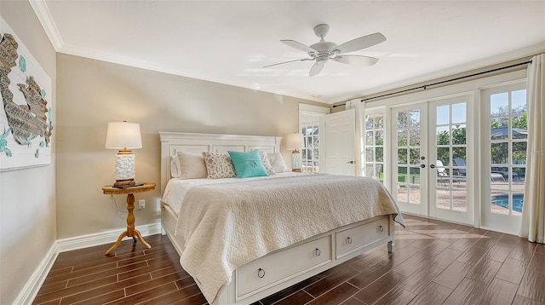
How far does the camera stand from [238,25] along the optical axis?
7.23 feet

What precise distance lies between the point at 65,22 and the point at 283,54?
2160 mm

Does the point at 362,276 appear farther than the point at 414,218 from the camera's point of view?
No

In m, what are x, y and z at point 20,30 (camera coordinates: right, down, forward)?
(-1.77, -0.86, 1.61)

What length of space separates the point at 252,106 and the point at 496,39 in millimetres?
3275

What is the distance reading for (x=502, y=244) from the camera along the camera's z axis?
8.62 ft

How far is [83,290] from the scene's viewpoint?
1.83m

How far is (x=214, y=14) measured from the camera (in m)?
2.04

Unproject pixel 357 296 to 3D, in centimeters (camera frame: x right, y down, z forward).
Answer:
(64, 109, 174)

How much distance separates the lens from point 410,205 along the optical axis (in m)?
4.02

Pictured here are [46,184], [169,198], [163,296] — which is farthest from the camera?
[169,198]

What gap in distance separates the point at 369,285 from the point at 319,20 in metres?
2.34

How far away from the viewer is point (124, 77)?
9.65ft

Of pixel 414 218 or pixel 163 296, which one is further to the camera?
pixel 414 218

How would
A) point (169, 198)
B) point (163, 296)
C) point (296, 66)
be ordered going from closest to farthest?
point (163, 296) < point (169, 198) < point (296, 66)

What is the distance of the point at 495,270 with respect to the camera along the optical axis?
2.06m

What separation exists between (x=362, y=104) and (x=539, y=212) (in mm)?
2774

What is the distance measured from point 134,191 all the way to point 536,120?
463 centimetres

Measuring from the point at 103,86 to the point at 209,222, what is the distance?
2.48 metres

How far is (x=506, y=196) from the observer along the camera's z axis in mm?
3057

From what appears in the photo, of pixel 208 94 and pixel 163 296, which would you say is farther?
pixel 208 94

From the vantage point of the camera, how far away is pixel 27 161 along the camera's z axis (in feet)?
5.30

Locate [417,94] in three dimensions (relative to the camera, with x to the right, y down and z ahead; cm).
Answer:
(241, -95, 381)
